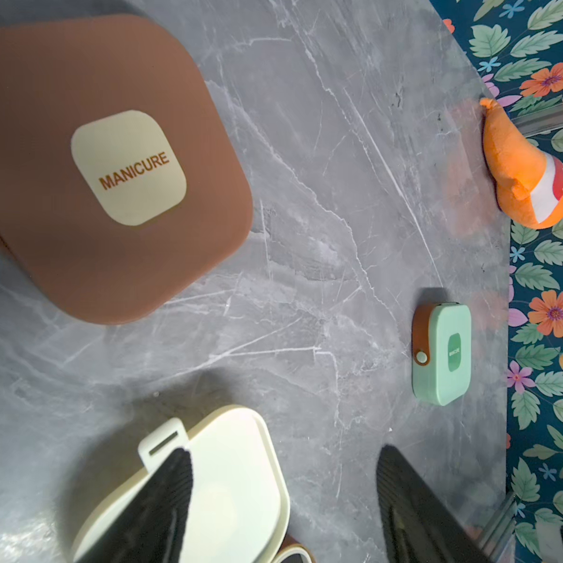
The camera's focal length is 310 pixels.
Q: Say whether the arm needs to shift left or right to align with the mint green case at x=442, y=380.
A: right
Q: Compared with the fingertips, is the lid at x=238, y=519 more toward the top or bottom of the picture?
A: bottom
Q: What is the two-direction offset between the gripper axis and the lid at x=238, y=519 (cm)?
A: left 3.2 cm, then down 11.9 cm
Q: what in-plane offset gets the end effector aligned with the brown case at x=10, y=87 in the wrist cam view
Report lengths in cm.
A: left 9.6 cm, then up 9.6 cm
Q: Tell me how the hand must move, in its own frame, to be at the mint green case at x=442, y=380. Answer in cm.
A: right 16.9 cm, then down 16.0 cm, then forward 20.4 cm
